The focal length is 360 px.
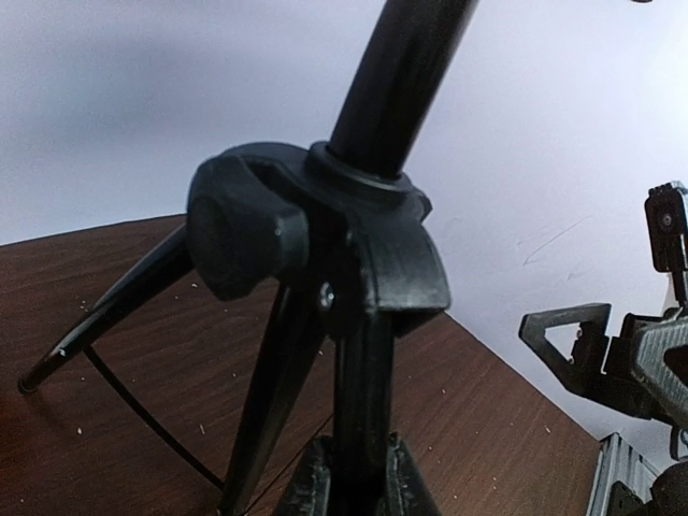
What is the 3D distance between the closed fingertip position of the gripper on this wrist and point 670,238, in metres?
0.213

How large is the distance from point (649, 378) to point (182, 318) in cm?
39.7

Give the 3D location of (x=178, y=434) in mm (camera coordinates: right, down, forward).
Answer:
(-147, 140, 257)

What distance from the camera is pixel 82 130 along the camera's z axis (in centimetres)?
33.3

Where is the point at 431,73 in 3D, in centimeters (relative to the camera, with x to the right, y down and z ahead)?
(1.6, -4.0, 6.5)

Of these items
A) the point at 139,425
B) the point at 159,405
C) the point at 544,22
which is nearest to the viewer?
the point at 139,425

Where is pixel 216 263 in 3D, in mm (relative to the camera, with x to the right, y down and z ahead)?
(-25, -1, 62)

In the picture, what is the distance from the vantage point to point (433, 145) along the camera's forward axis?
592 millimetres

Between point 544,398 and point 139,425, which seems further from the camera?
point 544,398

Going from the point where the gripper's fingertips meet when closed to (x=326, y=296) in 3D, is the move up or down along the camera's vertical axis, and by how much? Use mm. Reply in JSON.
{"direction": "up", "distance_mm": 47}

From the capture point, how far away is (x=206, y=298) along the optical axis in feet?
1.316

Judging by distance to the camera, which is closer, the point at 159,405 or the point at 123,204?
the point at 159,405

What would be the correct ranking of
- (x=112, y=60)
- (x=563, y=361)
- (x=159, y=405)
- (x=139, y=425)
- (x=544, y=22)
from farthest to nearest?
(x=544, y=22) > (x=112, y=60) > (x=159, y=405) > (x=139, y=425) > (x=563, y=361)

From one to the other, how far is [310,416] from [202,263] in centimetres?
30.0

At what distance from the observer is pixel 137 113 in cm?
37.8

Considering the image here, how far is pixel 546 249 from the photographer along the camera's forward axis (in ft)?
1.650

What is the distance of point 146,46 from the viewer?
1.089 feet

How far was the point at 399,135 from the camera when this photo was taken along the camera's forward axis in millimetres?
72

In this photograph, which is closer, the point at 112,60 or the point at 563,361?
the point at 563,361

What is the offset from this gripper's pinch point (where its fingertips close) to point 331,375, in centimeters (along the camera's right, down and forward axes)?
(-2.5, 6.4, 28.6)

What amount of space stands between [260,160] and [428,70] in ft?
0.126

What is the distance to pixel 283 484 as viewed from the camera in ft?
0.850

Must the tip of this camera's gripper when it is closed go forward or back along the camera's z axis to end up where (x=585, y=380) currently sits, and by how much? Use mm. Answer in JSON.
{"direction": "forward", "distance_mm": 109}

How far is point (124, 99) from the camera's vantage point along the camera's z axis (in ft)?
1.160

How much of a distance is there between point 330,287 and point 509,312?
0.562 metres

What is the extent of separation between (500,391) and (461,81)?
1.606ft

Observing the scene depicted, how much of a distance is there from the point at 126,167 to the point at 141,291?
1.360ft
